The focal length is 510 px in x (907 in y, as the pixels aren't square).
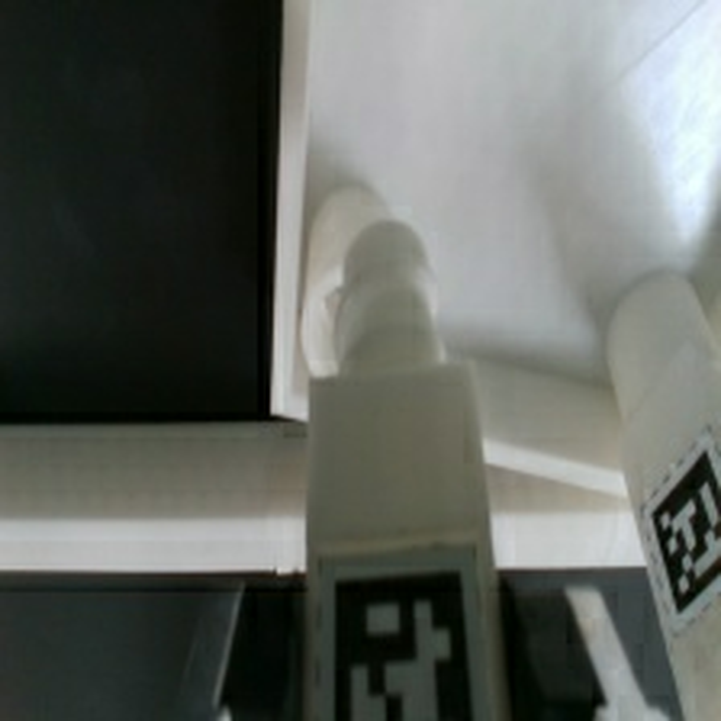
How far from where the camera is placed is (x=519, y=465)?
0.186 metres

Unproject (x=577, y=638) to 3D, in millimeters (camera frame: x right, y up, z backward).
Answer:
(29, -22, -70)

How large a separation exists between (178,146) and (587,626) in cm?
15.2

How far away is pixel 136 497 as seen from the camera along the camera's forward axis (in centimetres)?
21.2

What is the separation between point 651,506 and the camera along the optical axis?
163mm

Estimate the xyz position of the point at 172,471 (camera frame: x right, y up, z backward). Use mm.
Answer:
(-82, -28, -217)

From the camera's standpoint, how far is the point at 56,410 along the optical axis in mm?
225

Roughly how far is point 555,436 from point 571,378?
22 mm

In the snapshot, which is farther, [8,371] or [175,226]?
[8,371]

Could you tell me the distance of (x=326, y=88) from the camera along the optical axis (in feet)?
0.524

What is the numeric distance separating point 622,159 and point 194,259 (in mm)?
152

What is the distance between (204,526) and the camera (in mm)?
207

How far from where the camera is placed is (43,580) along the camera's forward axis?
0.909 ft

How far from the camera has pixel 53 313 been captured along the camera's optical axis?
204 mm

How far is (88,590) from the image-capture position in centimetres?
28.0

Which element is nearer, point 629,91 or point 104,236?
point 629,91

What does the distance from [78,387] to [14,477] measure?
34 millimetres

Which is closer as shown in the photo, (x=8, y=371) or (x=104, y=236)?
(x=104, y=236)

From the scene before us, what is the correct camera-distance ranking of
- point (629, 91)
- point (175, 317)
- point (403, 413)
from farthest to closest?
point (175, 317)
point (629, 91)
point (403, 413)

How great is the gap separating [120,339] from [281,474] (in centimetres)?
7.2

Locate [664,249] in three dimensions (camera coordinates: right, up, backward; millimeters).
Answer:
(106, 21, -181)

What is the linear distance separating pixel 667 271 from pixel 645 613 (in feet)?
0.458

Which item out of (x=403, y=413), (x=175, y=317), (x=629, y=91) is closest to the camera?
(x=403, y=413)
